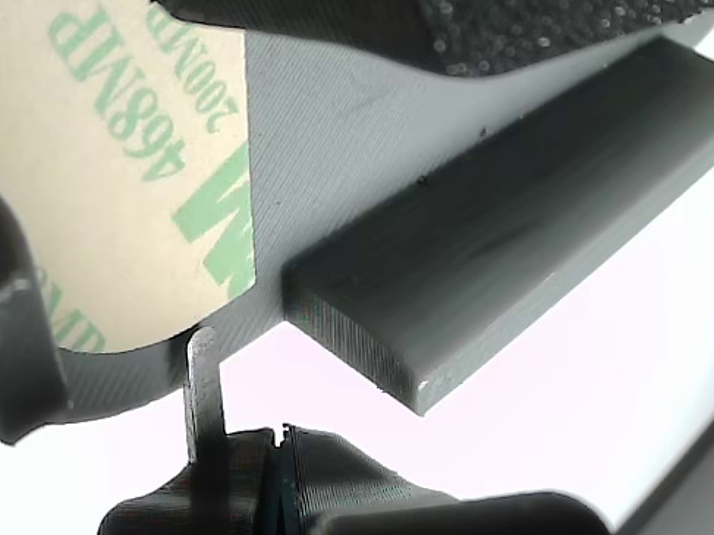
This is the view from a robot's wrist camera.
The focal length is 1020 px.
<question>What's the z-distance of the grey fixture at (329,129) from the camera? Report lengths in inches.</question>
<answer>4.2 inches</answer>
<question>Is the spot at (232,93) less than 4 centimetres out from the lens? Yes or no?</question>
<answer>No</answer>
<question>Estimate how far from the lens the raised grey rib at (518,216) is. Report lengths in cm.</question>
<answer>12.3 centimetres</answer>
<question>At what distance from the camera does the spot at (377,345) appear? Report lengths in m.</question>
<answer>0.107 metres</answer>
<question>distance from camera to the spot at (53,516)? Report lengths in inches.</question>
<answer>5.0 inches</answer>
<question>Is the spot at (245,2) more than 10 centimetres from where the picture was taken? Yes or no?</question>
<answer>No</answer>
